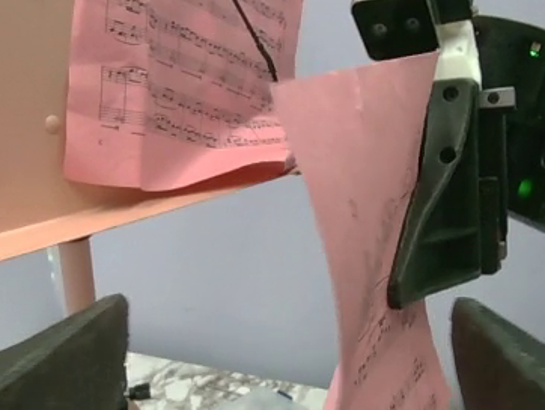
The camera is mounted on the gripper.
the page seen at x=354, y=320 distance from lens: 22.5 centimetres
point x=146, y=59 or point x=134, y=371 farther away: point x=134, y=371
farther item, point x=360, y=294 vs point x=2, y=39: point x=2, y=39
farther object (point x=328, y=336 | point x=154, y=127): point x=328, y=336
